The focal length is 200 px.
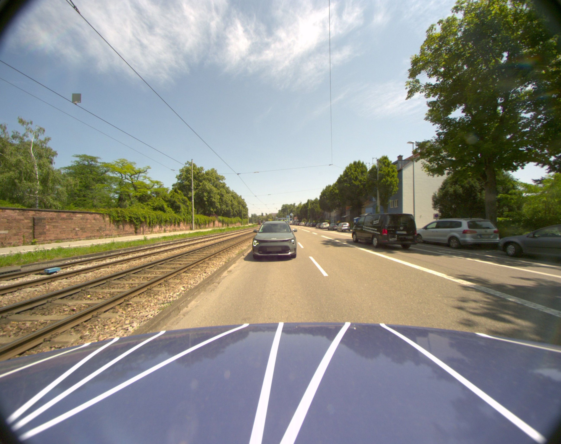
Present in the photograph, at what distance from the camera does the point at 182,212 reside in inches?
1139

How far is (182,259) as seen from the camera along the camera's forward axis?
29.5ft

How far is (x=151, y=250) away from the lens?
1165 centimetres

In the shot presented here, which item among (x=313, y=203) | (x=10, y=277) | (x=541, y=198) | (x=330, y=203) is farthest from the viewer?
(x=313, y=203)

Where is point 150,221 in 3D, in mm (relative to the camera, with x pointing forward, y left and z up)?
(21373, 14166, 258)

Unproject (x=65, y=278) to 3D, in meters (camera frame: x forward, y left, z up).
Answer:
(5.63, 6.18, -1.54)

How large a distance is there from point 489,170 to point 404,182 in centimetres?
1742

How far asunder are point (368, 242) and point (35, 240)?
1948 centimetres

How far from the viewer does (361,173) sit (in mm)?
38156

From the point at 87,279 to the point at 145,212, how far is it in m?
16.9

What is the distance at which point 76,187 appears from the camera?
26.6m

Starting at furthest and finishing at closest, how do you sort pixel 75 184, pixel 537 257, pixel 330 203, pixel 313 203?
1. pixel 313 203
2. pixel 330 203
3. pixel 75 184
4. pixel 537 257

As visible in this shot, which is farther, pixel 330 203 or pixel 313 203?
pixel 313 203

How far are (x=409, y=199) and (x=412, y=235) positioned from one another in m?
24.2

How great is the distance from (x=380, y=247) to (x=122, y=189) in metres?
42.7

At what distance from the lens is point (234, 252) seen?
1117 cm

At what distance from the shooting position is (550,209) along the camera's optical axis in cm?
1321

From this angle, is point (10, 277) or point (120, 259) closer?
point (10, 277)

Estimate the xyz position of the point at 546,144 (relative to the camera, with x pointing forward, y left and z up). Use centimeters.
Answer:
(1090, -1466, 438)

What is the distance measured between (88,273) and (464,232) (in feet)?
54.6

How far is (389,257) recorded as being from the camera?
8.51 metres

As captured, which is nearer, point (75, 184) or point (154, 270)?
point (154, 270)

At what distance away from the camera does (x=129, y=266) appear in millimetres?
7788
